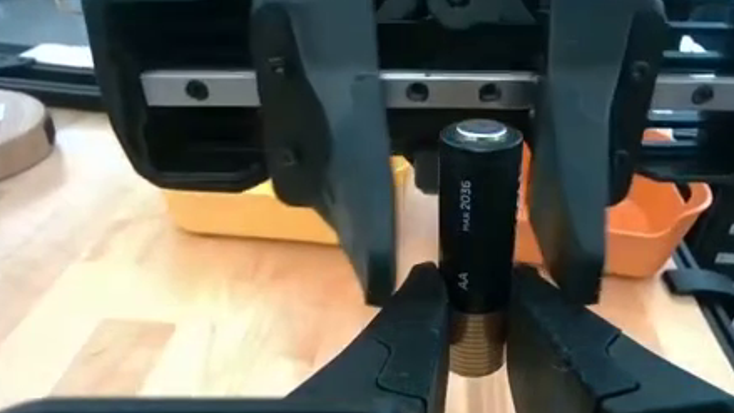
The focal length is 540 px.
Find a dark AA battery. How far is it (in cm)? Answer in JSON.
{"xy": [479, 208], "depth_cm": 9.4}
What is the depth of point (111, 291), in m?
0.37
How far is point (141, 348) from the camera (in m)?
0.33
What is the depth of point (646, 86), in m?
0.14
